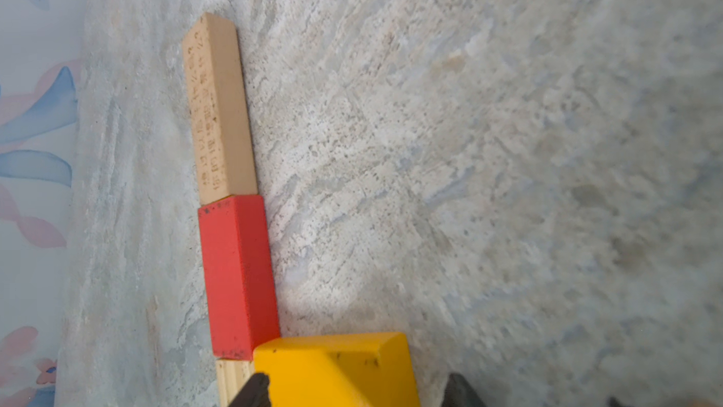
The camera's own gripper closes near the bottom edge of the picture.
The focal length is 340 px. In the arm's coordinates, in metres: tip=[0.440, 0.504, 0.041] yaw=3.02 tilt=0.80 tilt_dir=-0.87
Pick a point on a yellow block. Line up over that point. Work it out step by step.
Yellow block: at (341, 389)
Spot straight below the gripper: (366, 390)
Offset right in the image: about -0.009 m
Offset up in the image: about -0.003 m
Image right, in the arm's axes = (cos(yaw), sin(yaw)) = (cos(3.02), sin(3.02)) = (-0.993, 0.121)
Image up, in the arm's axes = (-sin(yaw), cos(yaw)) = (-0.121, -0.993)
Move = offset right * image right + offset up * image up = -0.009 * (-0.993, 0.121) + (-0.003) * (-0.121, -0.993) = (0.009, 0.002) m
Goal = tip + move = (0.440, 0.504) + (0.009, 0.002) = (0.449, 0.506) m
Length of the move = sqrt(0.009^2 + 0.002^2) = 0.009 m
Lined up before the move (within 0.02 m)? 0.009 < 0.02, so yes
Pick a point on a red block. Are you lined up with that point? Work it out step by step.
Red block: at (238, 277)
Spot straight below the gripper: (366, 390)
Offset right in the image: about -0.060 m
Offset up in the image: about 0.023 m
Image right, in the arm's axes = (cos(yaw), sin(yaw)) = (cos(3.02), sin(3.02)) = (-0.993, 0.121)
Image up, in the arm's axes = (-sin(yaw), cos(yaw)) = (-0.121, -0.993)
Move = offset right * image right + offset up * image up = -0.060 * (-0.993, 0.121) + 0.023 * (-0.121, -0.993) = (0.057, -0.030) m
Goal = tip + move = (0.440, 0.504) + (0.057, -0.030) = (0.497, 0.474) m
Length of the move = sqrt(0.057^2 + (-0.030)^2) = 0.064 m
Lined up (within 0.02 m)? 0.064 >= 0.02, so no
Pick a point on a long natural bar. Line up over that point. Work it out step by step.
Long natural bar: at (219, 107)
Spot straight below the gripper: (366, 390)
Offset right in the image: about -0.072 m
Offset up in the image: about 0.086 m
Image right, in the arm's axes = (cos(yaw), sin(yaw)) = (cos(3.02), sin(3.02)) = (-0.993, 0.121)
Image up, in the arm's axes = (-sin(yaw), cos(yaw)) = (-0.121, -0.993)
Move = offset right * image right + offset up * image up = -0.072 * (-0.993, 0.121) + 0.086 * (-0.121, -0.993) = (0.061, -0.094) m
Goal = tip + move = (0.440, 0.504) + (0.061, -0.094) = (0.501, 0.410) m
Length of the move = sqrt(0.061^2 + (-0.094)^2) = 0.112 m
Lined up before the move (within 0.02 m)? 0.112 >= 0.02, so no
